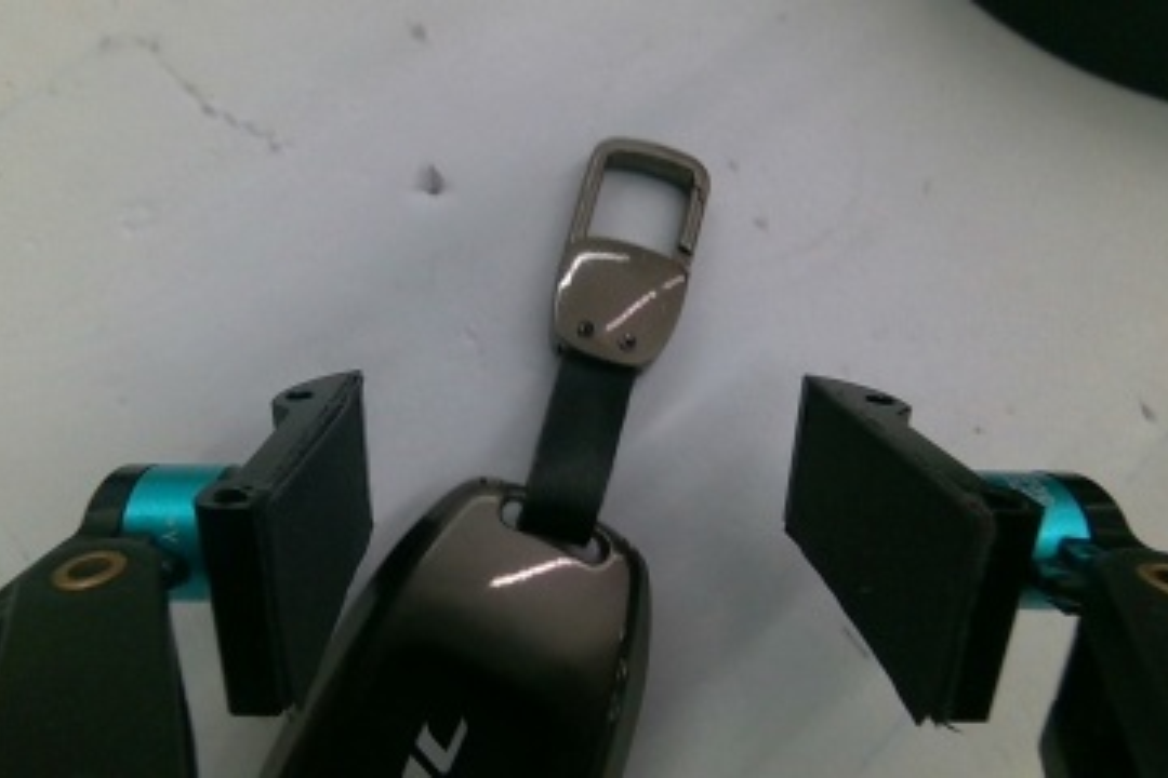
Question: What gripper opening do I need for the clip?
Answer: Roughly 2.0 centimetres

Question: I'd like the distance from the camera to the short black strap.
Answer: Roughly 10.8 centimetres

